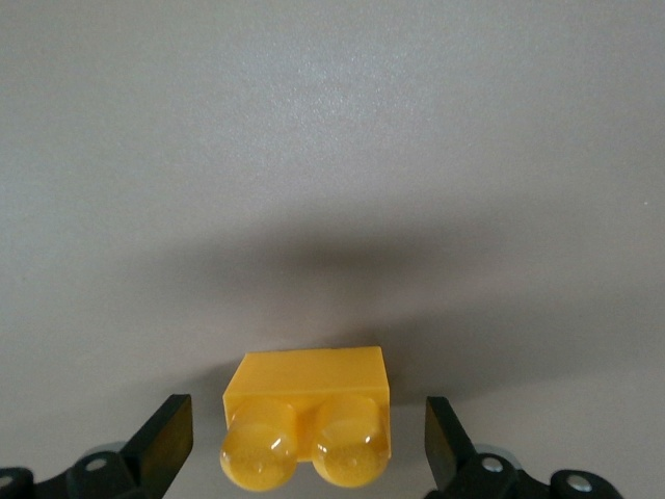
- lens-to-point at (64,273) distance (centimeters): 17.9
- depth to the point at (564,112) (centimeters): 16.3
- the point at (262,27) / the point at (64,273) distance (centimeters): 13.7
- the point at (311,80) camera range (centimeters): 16.2
